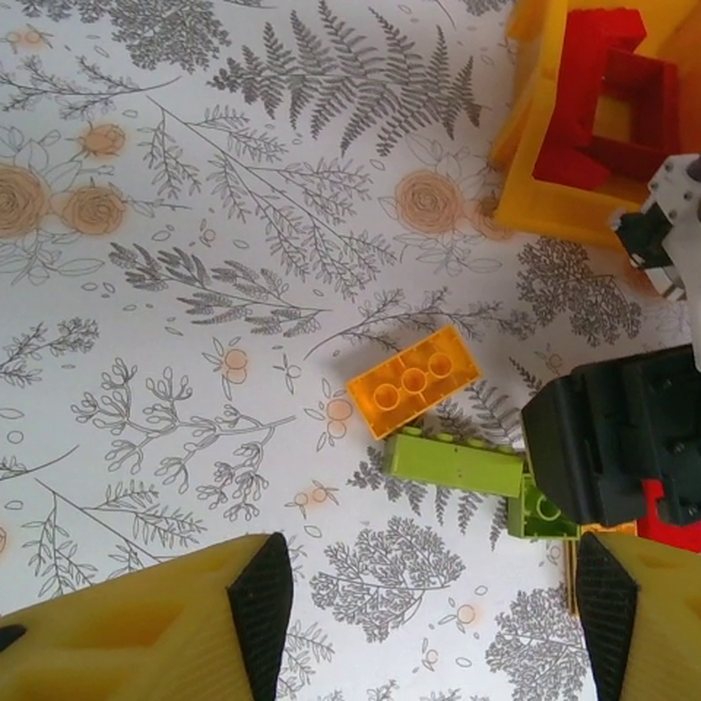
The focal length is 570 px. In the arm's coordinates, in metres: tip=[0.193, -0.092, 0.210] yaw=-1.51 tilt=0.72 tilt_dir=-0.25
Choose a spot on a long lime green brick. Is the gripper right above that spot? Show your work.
Long lime green brick: pixel (454, 465)
Where the gripper would land: (328, 510)
Offset right in the picture ~ 0.056 m
Offset up in the picture ~ 0.021 m
Picture right, in the arm's axes = (cos(yaw), sin(yaw)) = (cos(-1.51), sin(-1.51)) = (0.061, -0.998)
Picture up, in the arm's axes = (-sin(yaw), cos(yaw)) = (0.998, 0.061)
Move = offset right * picture right + offset up * picture up = 0.056 * (0.061, -0.998) + 0.021 * (0.998, 0.061) = (0.024, -0.055) m
Target = tip + move = (0.193, -0.092) + (0.024, -0.055) = (0.217, -0.147) m
Length of the move = sqrt(0.024**2 + (-0.055)**2) = 0.060 m
Lined up (within 0.02 m)? 0.060 >= 0.02, so no
